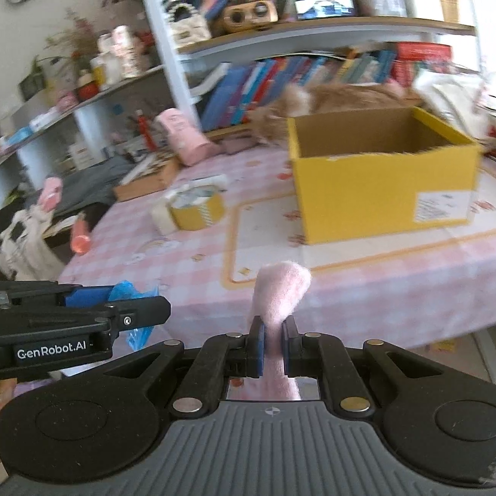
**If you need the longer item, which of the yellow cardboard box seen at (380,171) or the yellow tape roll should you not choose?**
The yellow tape roll.

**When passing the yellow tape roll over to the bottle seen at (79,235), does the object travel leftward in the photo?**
Yes.

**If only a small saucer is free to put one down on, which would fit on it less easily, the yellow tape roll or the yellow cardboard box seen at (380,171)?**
The yellow cardboard box.

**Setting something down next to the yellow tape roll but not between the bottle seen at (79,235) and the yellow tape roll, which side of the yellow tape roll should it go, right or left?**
Right.

